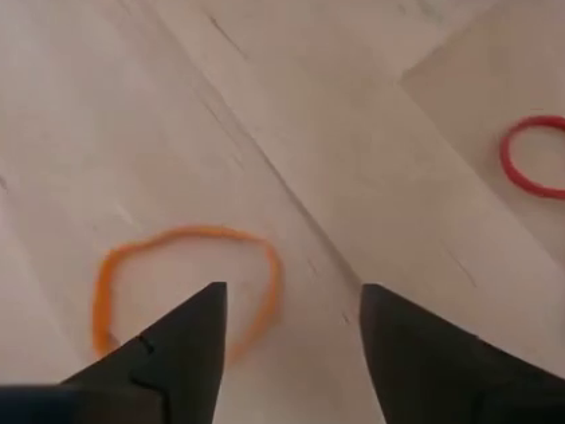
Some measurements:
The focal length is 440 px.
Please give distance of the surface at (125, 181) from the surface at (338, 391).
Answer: 9.9 centimeters
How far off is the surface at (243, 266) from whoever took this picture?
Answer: 13.8 centimeters
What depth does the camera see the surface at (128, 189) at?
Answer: 15.0 centimeters
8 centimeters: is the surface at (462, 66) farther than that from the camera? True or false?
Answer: true
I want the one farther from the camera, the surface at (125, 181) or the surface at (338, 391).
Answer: the surface at (125, 181)
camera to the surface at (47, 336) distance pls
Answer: 14.7 centimeters
